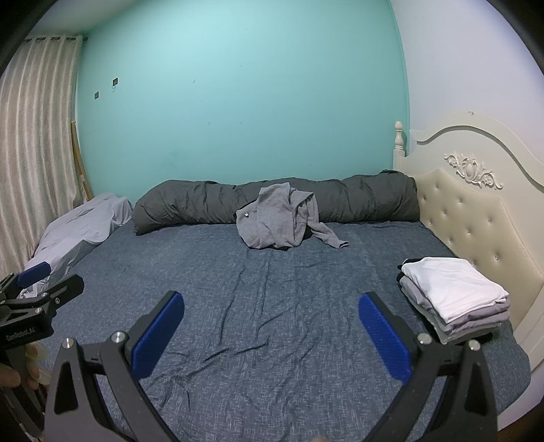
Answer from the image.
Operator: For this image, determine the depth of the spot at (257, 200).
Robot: about 109 cm
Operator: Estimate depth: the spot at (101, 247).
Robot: about 94 cm
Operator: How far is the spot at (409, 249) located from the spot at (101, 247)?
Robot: about 165 cm
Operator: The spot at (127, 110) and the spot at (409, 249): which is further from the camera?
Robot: the spot at (127, 110)
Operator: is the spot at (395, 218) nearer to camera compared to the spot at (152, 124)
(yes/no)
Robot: yes
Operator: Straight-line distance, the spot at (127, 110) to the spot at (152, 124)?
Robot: about 32 cm
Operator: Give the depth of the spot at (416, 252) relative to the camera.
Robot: about 76 cm
